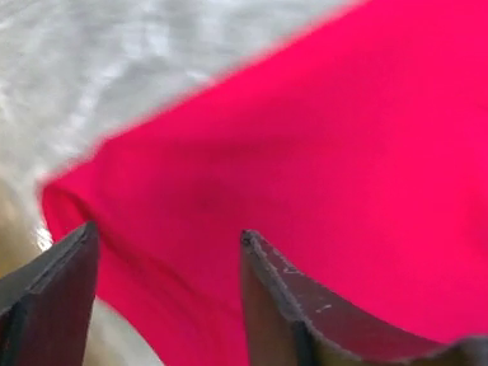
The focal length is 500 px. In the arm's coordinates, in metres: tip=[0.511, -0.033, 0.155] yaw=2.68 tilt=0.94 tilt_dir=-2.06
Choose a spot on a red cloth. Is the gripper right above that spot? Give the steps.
Red cloth: at (408, 149)
Spot straight below the gripper: (168, 226)
Gap right in the image ≈ 0.140 m
Gap up in the image ≈ 0.046 m
Image right, in the arm's axes = (cos(yaw), sin(yaw)) = (cos(2.68), sin(2.68)) = (-0.895, 0.445)
Image up, in the arm's axes = (-sin(yaw), cos(yaw)) = (-0.445, -0.895)
Move = gap right × image right + gap up × image up = 0.140 × (-0.895, 0.445) + 0.046 × (-0.445, -0.895) = (-0.146, 0.021) m
Goal = tip + move = (0.511, -0.033) + (-0.146, 0.021) = (0.365, -0.012) m
Distance to move = √((-0.146)² + 0.021²) = 0.148 m
Lined up (within 0.02 m)? 0.148 ≥ 0.02, so no
